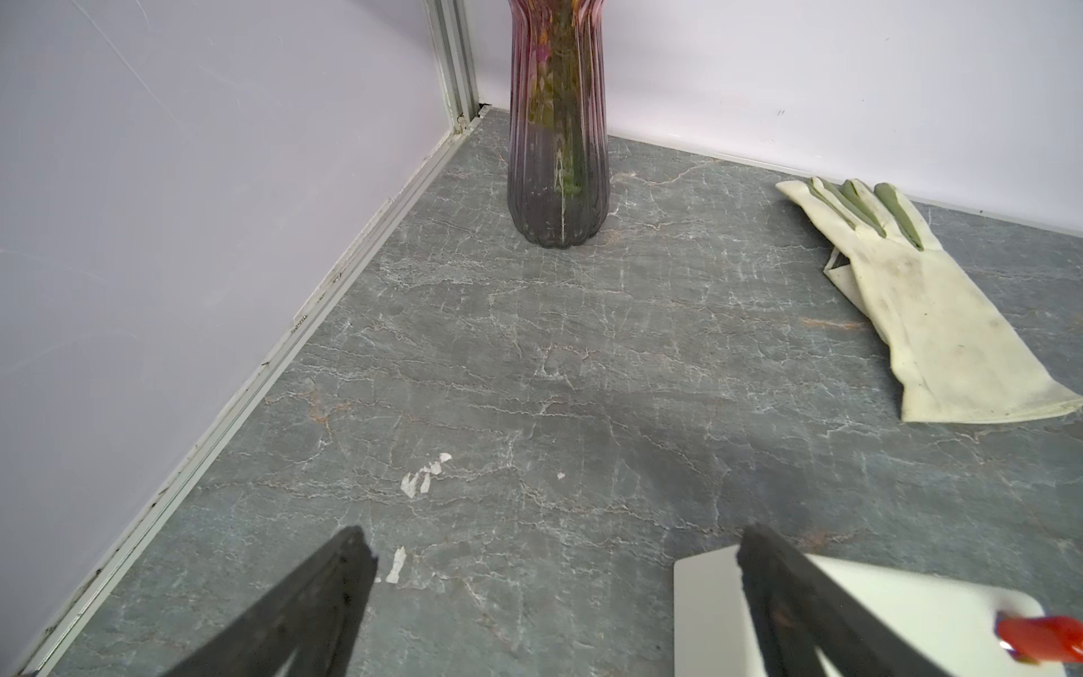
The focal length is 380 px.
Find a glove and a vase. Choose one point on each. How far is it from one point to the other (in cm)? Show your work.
Glove: pixel (968, 372), depth ~ 29.8 cm
Vase: pixel (558, 151), depth ~ 32.0 cm
Gap in the image plane ~ 36.4 cm
Depth gap = 32.0 - 29.8 = 2.2 cm
Total distance = sqrt(gap in the image plane**2 + depth gap**2) = sqrt(36.4**2 + 2.2**2) = 36.5 cm
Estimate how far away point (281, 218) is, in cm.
34.2
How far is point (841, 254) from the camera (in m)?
0.356
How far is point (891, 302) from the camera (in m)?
0.309
